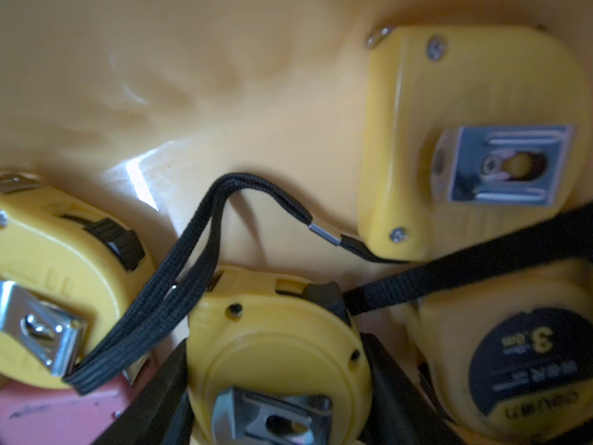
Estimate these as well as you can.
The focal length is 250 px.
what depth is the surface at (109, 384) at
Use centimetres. The camera is 8.1 centimetres from the surface at (109, 384).
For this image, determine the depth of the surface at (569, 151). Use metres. I'd estimate 0.069 metres.
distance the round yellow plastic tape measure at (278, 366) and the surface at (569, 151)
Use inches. roughly 3.6 inches
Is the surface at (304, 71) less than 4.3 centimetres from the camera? no
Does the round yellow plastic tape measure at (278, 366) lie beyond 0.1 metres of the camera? no
